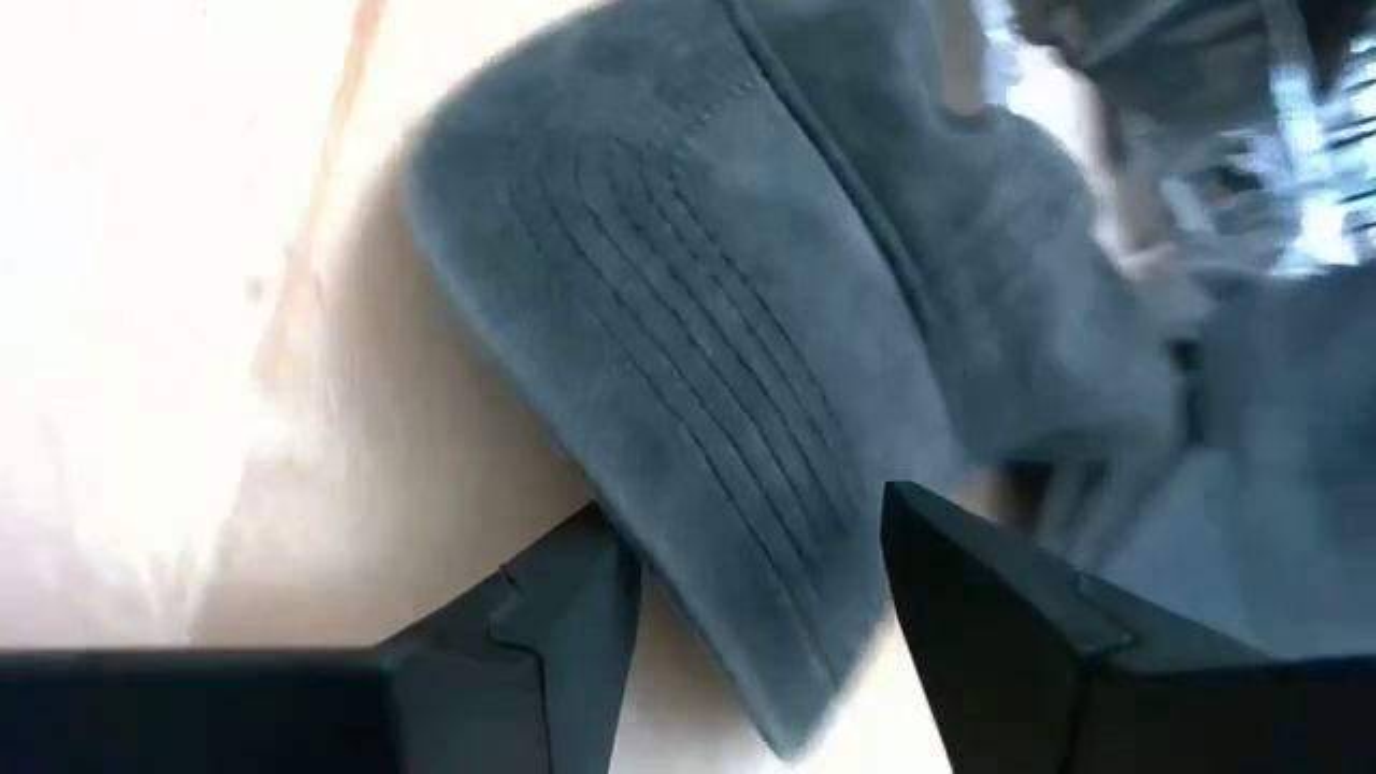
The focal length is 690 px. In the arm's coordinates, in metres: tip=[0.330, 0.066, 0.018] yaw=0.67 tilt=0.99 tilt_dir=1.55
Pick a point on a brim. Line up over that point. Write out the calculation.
Brim: at (710, 342)
Where the gripper would land: (758, 507)
Error right in the image ≈ -0.015 m
Error up in the image ≈ 0.022 m
Image right, in the arm's axes = (cos(yaw), sin(yaw)) = (cos(0.67), sin(0.67)) = (0.784, 0.621)
Image up, in the arm's axes = (-sin(yaw), cos(yaw)) = (-0.621, 0.784)
Move = error right * image right + error up * image up = -0.015 * (0.784, 0.621) + 0.022 * (-0.621, 0.784) = (-0.025, 0.008) m
Target = tip + move = (0.330, 0.066) + (-0.025, 0.008) = (0.305, 0.074) m
Distance to move = sqrt((-0.025)^2 + 0.008^2) = 0.026 m
Already lined up (within 0.02 m)? 0.026 >= 0.02, so no
